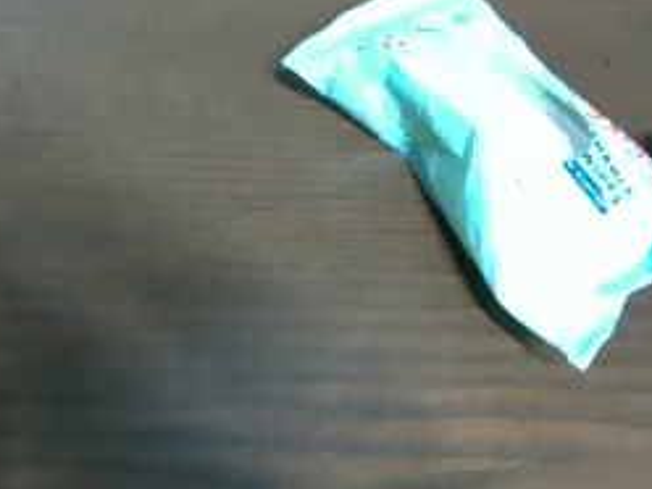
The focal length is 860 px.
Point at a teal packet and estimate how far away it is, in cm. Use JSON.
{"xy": [571, 211], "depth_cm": 22.9}
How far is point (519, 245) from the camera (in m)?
0.226
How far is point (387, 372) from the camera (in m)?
0.225
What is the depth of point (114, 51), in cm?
27.1
